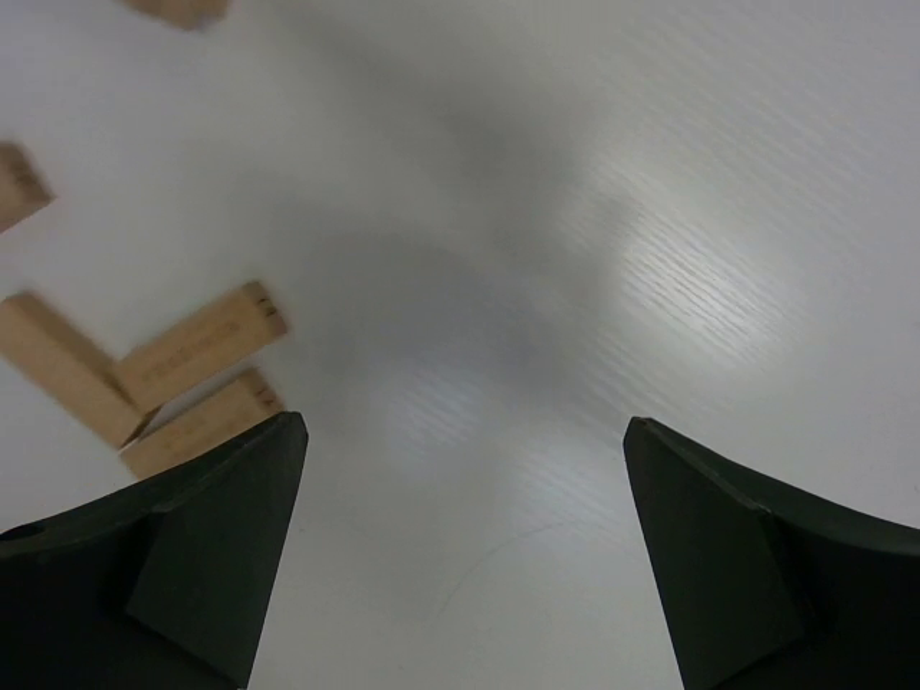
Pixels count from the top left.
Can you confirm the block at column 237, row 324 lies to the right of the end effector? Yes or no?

no

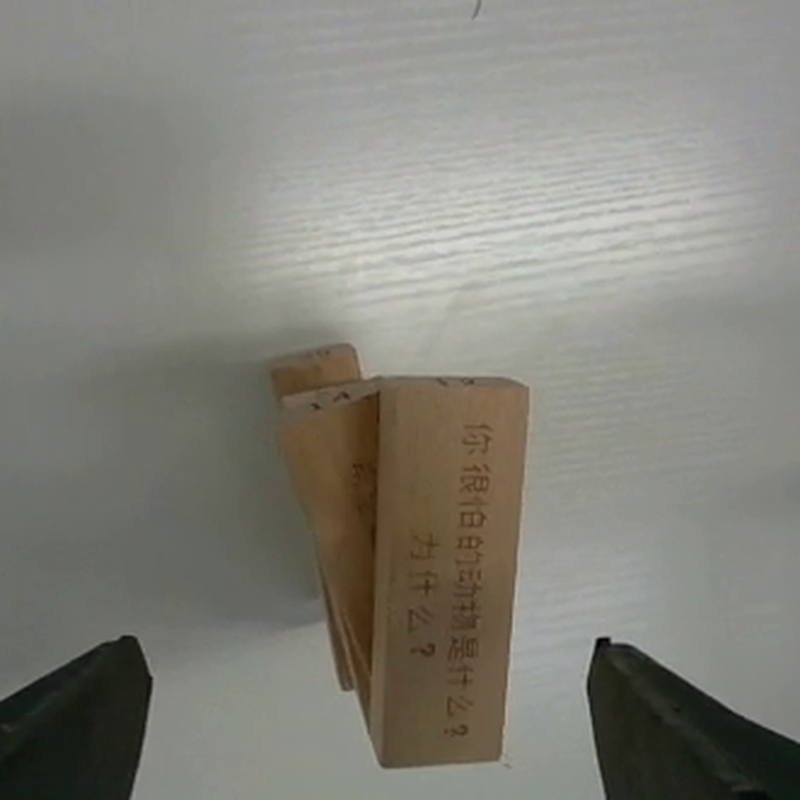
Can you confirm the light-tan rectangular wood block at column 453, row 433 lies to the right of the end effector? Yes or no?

yes

